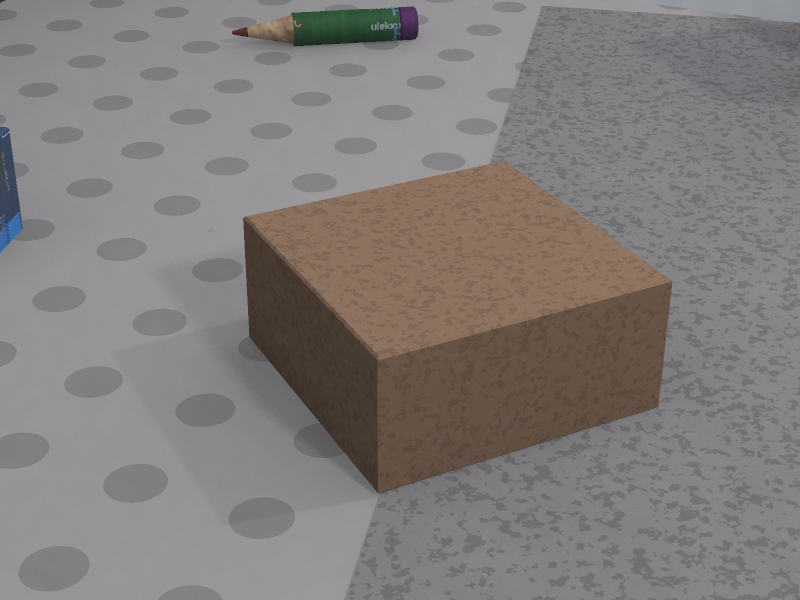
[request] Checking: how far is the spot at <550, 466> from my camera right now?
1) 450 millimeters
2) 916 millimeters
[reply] 1
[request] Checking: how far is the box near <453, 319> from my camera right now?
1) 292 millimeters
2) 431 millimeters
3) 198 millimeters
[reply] 2
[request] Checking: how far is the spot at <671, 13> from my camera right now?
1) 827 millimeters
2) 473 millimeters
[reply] 1
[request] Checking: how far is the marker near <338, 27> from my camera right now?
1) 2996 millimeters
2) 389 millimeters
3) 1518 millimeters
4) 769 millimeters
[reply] 4
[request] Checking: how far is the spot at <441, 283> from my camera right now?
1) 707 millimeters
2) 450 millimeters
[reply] 2
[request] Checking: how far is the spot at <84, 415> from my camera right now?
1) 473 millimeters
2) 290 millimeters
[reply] 1
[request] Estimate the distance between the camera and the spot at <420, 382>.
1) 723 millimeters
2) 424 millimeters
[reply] 2
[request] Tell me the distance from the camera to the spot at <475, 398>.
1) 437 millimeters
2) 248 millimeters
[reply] 1
